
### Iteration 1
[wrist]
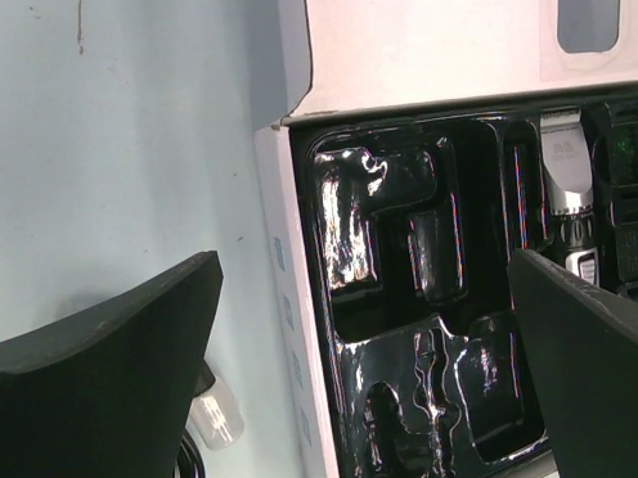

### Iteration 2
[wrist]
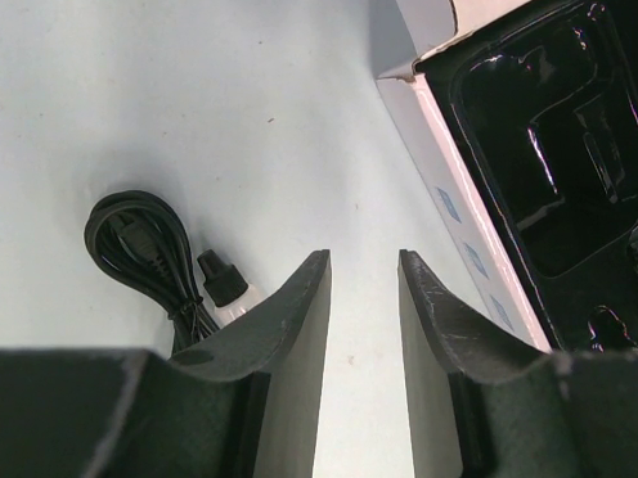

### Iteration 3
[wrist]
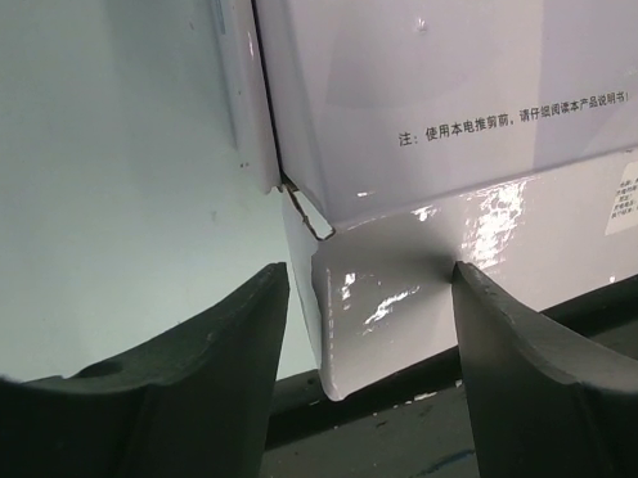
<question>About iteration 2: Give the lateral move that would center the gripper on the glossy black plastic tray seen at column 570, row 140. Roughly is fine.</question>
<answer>Right 9 centimeters.</answer>
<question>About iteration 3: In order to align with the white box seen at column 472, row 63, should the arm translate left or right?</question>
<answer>Right.</answer>
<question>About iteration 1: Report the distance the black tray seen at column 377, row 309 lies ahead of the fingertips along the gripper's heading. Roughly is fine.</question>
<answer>4 centimeters.</answer>
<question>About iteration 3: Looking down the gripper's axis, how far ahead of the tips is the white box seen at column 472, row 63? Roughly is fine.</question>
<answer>3 centimeters.</answer>
